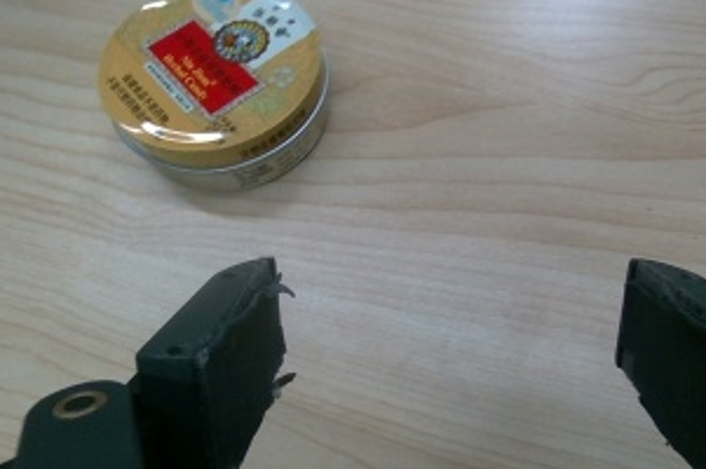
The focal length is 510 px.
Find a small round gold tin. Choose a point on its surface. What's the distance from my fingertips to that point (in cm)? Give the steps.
Where the fingertips would meet: at (449, 292), depth ≈ 11.2 cm
Small round gold tin: at (212, 64), depth ≈ 15.6 cm
Forward = object depth - fingertip depth = 15.6 - 11.2 = 4.4 cm
Right of the fingertips ≈ -7.0 cm
Down from the fingertips ≈ -6.7 cm
Distance = √(forward² + right² + down²) = √(4.4² + (-7.0)² + (-6.7)²) = 10.6 cm
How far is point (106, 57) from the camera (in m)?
0.157
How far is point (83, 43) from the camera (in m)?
0.191
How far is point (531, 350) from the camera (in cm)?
14.5
